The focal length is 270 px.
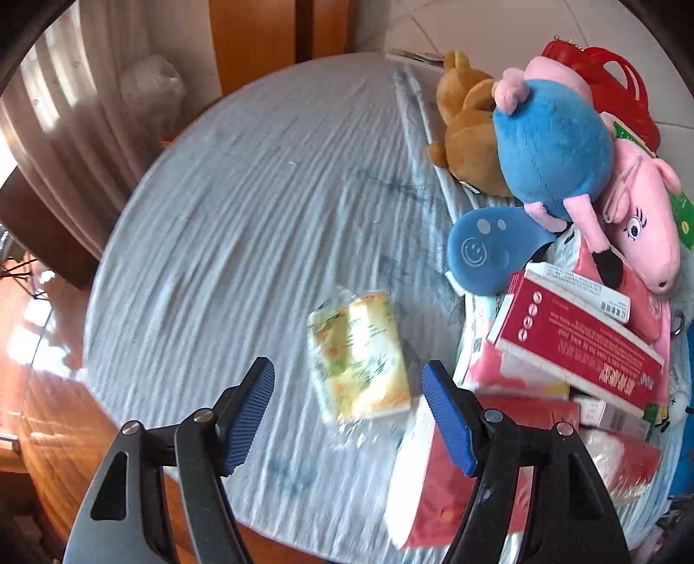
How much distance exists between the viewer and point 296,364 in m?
0.166

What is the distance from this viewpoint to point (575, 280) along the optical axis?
115 mm

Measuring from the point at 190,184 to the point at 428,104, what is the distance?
0.337 meters

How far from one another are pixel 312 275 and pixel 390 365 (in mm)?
83

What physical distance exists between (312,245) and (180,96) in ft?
3.508

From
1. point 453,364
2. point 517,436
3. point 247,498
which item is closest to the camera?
point 517,436

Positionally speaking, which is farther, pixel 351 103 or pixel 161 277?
pixel 351 103

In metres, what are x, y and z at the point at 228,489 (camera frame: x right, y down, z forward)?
(-0.079, 0.133, 0.129)

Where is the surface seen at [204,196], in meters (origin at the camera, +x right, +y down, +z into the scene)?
(-0.135, -0.090, 0.216)

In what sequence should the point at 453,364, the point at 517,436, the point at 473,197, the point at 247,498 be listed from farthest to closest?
1. the point at 473,197
2. the point at 453,364
3. the point at 247,498
4. the point at 517,436

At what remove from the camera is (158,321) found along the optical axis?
16.8cm

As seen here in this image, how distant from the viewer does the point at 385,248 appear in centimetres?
20.4

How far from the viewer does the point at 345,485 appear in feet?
0.449

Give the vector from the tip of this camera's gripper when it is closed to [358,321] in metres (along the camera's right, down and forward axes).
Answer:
(0.008, -0.015, 0.045)

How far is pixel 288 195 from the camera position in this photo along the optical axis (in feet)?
0.722

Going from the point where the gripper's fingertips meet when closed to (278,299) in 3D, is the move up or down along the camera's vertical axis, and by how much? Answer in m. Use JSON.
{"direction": "up", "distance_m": 0.030}

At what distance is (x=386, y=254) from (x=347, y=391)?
0.346 ft

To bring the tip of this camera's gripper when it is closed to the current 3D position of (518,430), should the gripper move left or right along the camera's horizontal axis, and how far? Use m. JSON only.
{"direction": "right", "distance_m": 0.054}

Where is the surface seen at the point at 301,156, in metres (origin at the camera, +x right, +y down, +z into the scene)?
(-0.045, -0.137, 0.243)

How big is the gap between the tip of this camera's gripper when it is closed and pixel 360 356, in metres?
0.039

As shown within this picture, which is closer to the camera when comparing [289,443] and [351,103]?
[289,443]

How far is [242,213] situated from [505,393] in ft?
0.774

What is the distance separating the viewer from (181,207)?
0.690 ft

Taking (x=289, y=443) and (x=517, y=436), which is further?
(x=289, y=443)

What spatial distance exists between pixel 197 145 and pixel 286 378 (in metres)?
0.286

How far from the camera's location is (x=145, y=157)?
78.3 centimetres

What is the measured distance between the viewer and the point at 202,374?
15.7cm
